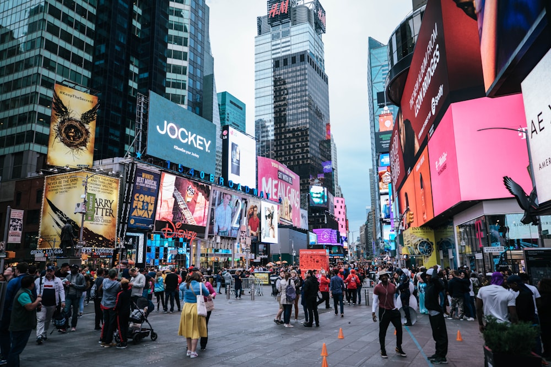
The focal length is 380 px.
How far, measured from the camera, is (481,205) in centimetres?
2142

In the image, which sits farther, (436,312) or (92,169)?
(92,169)

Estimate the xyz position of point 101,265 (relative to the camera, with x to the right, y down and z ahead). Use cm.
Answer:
(-1963, 927, 4300)

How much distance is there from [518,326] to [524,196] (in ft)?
41.5

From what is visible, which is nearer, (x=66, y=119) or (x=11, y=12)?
(x=66, y=119)

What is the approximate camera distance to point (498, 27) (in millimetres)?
13117

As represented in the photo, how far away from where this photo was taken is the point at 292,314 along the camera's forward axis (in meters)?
17.4

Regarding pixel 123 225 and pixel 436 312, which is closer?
pixel 436 312

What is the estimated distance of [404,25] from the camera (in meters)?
42.1

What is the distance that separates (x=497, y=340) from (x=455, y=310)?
13.3 metres

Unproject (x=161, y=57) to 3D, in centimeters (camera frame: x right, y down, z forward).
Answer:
(-2392, -2640, 7969)

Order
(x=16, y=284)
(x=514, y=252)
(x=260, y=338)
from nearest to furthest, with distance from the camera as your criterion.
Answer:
(x=16, y=284), (x=260, y=338), (x=514, y=252)

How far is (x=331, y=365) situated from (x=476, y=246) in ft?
59.0

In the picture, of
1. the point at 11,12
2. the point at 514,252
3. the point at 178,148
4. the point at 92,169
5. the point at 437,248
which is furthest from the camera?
the point at 11,12

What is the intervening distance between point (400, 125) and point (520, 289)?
3942 cm

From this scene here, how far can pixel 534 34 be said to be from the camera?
1098cm

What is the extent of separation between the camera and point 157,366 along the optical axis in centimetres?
798

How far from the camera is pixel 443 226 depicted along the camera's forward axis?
33.8m

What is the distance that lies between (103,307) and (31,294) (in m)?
3.08

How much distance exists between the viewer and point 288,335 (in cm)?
1172

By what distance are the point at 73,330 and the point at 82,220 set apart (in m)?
17.2

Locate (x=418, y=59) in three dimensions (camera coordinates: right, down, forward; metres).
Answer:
(12.05, -10.49, 32.09)

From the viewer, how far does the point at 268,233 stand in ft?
247
